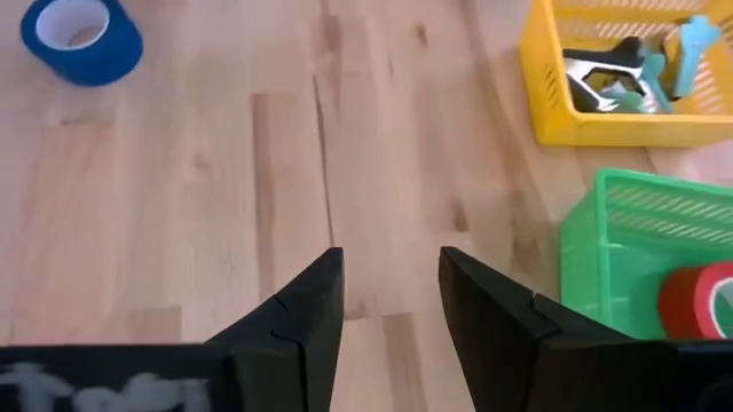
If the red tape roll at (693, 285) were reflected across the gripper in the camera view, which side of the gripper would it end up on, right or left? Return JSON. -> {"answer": "left"}
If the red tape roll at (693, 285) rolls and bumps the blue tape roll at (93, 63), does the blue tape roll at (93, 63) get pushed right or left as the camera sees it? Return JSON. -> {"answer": "left"}
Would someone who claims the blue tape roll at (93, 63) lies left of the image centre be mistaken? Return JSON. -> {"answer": "no"}
